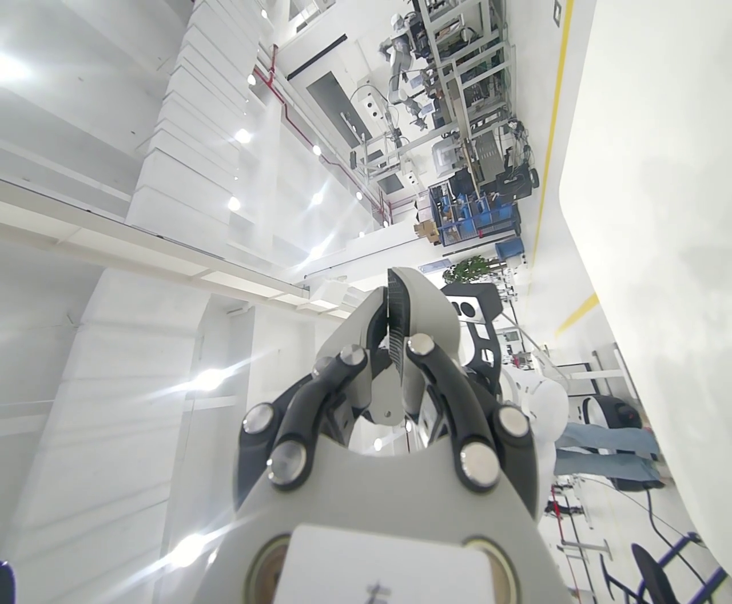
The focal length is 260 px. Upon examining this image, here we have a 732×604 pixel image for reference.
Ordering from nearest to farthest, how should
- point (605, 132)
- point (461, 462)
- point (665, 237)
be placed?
point (461, 462), point (665, 237), point (605, 132)

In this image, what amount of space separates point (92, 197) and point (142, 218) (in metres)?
0.64

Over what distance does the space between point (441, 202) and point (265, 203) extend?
11.688 ft

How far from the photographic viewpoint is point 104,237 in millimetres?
3156

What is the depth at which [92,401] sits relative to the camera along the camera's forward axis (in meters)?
3.12

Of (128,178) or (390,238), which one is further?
(390,238)

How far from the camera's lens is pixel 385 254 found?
6174 mm

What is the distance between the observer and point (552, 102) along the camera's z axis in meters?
2.25

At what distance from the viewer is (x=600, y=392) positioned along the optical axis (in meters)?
2.87

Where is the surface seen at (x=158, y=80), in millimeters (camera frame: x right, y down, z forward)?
(-3591, -3157, 3975)

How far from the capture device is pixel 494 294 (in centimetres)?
25.4

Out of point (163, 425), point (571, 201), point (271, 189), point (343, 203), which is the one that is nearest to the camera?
point (571, 201)

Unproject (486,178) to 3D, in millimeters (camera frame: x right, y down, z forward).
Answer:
(1517, -1607, 3912)

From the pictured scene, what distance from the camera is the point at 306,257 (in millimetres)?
6319

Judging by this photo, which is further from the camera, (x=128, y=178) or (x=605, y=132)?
(x=128, y=178)

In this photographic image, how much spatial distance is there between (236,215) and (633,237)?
543.7 cm

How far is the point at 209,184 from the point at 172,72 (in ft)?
5.38

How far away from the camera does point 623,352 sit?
1.373 ft

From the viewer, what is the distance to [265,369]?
15.836ft

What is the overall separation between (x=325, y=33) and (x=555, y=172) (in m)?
5.40

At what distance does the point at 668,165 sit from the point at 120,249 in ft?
16.26

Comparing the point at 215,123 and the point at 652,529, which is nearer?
the point at 652,529

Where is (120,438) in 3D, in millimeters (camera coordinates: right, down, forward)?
(-3399, 1988, 3231)
